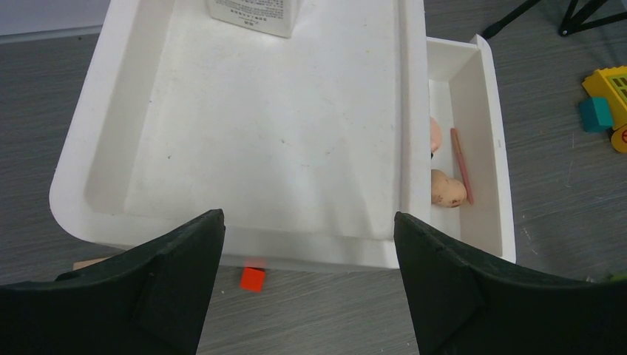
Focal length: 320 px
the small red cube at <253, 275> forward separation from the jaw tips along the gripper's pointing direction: 2.9 in
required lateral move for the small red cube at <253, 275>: Left
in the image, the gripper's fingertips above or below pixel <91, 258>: Above
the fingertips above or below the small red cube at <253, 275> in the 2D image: Above
